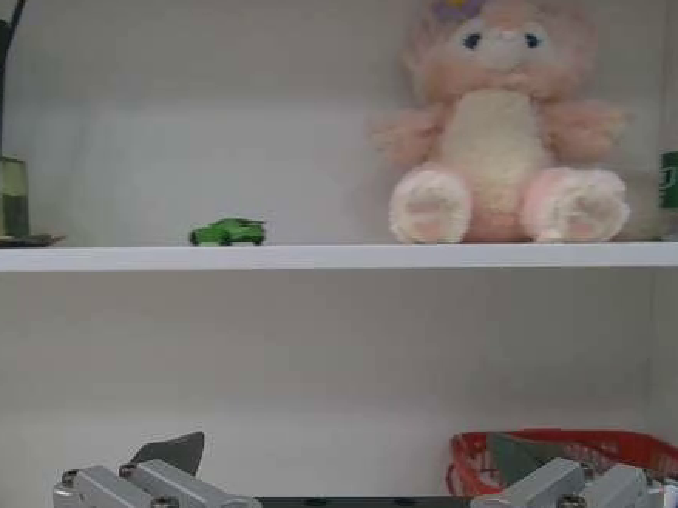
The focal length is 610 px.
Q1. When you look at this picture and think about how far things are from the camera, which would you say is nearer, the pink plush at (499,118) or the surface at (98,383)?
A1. The pink plush at (499,118).

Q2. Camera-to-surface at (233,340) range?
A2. 0.72 m.

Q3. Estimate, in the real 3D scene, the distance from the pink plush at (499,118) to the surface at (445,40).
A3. 0.11 m.

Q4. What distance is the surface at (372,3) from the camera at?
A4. 0.71 m.

